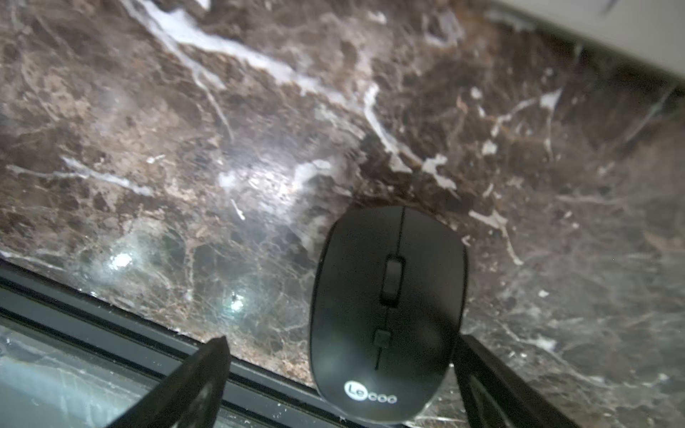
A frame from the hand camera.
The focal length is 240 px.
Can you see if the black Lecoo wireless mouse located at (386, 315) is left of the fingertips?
No

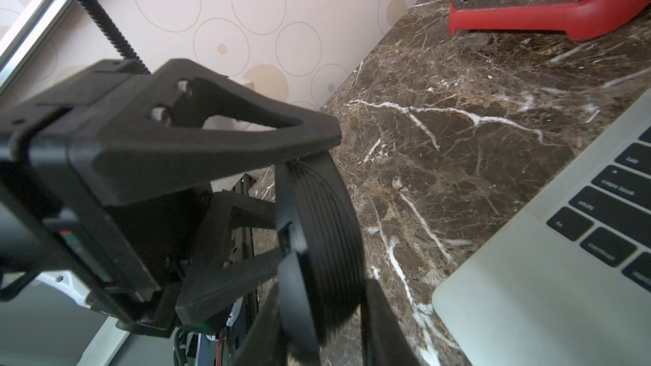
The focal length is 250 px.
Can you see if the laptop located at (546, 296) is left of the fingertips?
No

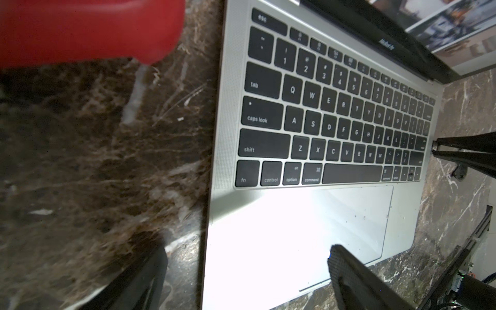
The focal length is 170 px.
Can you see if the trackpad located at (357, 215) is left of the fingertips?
No

